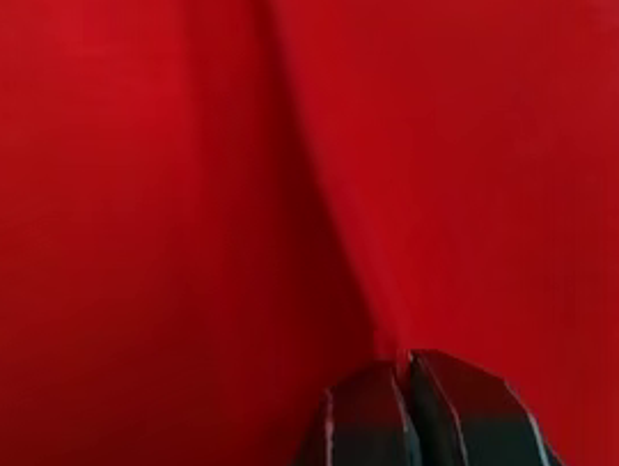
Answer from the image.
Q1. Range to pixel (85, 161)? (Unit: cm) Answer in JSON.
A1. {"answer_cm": 10.0}

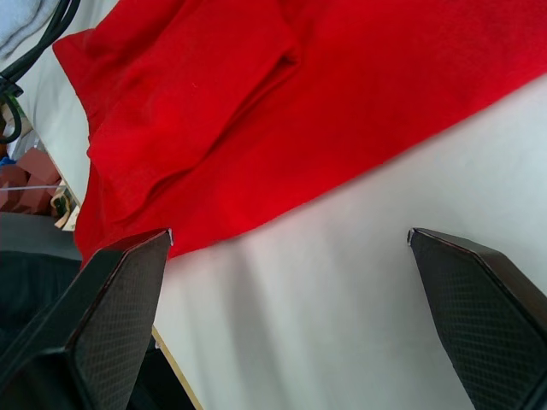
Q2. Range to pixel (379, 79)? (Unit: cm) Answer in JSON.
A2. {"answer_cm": 10.7}

